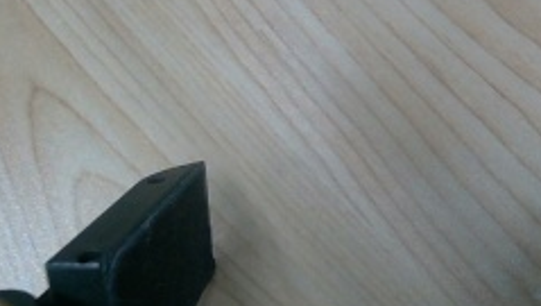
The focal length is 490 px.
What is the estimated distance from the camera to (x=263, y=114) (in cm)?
12.2

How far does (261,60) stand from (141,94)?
31 millimetres

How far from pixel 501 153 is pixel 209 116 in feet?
0.231

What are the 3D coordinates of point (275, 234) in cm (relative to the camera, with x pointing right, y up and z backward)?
(0.1, -1.8, -10.6)

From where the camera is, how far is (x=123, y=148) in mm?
122

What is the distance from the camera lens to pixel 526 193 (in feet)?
0.337

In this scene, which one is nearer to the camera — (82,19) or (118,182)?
(118,182)

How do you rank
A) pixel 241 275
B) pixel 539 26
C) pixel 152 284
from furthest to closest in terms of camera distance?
pixel 539 26, pixel 241 275, pixel 152 284

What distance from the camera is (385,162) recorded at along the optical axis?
111 millimetres

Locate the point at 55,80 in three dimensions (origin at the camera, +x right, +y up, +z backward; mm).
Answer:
(-54, 18, -135)

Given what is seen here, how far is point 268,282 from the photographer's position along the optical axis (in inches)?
4.00

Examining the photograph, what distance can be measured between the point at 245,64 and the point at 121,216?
66 millimetres

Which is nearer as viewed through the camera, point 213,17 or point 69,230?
point 69,230

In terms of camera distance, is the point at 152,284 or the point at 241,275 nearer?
the point at 152,284

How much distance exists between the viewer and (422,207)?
0.105 m

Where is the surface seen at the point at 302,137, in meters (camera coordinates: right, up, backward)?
(0.008, 0.004, -0.118)

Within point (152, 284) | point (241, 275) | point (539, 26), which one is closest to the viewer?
point (152, 284)

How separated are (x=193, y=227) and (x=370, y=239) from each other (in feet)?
0.126

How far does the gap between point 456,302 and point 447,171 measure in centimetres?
3.0

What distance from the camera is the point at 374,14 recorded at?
0.134 metres

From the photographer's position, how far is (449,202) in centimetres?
10.4

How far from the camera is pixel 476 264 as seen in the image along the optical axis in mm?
97

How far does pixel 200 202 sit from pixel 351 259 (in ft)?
0.114
